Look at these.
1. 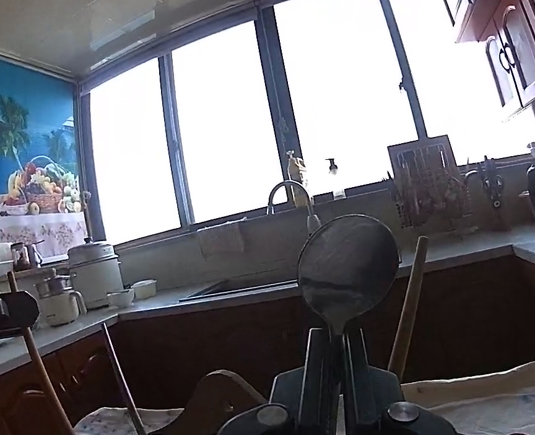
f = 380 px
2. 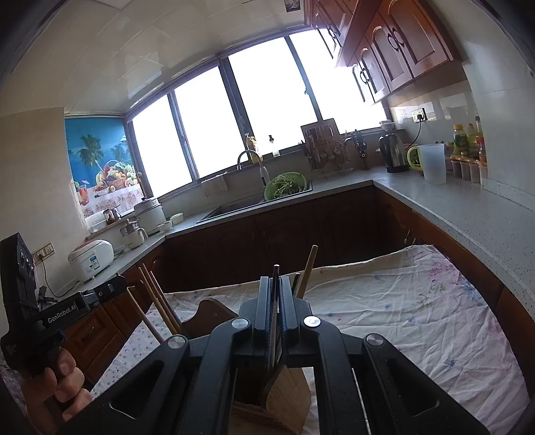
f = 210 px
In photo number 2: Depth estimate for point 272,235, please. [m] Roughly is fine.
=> Somewhere near 1.2 m.
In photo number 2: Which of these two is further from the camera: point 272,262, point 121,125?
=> point 121,125
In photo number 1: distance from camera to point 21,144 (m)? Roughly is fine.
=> I'd estimate 1.8 m.
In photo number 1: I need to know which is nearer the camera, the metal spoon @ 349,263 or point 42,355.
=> the metal spoon @ 349,263
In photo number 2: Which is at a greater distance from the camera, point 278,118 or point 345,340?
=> Point 278,118 is the farther one.
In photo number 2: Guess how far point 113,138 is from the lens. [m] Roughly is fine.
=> It's roughly 1.6 m from the lens.
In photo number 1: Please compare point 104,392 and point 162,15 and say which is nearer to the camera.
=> Point 104,392 is the nearer one.
